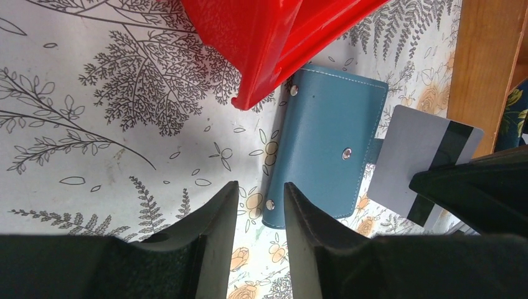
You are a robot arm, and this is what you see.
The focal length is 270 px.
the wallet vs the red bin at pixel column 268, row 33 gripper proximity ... the wallet
